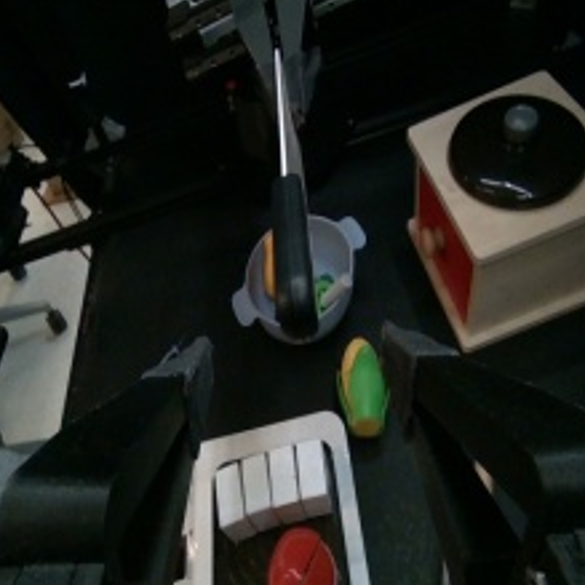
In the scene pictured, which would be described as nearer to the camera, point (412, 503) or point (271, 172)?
point (412, 503)

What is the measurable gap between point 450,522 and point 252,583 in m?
0.284

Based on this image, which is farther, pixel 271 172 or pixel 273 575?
pixel 271 172

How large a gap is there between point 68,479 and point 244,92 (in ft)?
1.823

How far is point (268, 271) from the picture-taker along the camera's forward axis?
0.484 meters

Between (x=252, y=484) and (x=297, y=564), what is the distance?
66 mm

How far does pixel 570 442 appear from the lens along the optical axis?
0.076 meters

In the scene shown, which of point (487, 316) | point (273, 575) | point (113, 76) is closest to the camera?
point (273, 575)

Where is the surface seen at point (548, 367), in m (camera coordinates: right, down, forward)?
(0.247, 0.054, 0.409)

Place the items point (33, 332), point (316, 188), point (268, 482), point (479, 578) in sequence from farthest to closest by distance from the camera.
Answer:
point (33, 332) > point (316, 188) > point (268, 482) > point (479, 578)

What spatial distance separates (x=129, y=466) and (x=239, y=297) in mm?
392

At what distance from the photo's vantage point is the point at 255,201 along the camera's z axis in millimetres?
616

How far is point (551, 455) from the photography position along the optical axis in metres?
0.074

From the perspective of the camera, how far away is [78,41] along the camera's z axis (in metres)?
0.668

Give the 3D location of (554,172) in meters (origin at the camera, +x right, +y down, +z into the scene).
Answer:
(0.222, -0.076, 0.362)

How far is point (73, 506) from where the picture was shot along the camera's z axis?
69mm

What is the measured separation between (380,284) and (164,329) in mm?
273

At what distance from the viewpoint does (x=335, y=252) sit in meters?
0.484

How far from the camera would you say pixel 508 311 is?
1.364 feet

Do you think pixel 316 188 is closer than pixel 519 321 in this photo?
No

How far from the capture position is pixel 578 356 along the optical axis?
1.341ft

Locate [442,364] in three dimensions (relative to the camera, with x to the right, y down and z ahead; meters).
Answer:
(0.039, 0.014, 0.111)

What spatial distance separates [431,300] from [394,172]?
171 mm
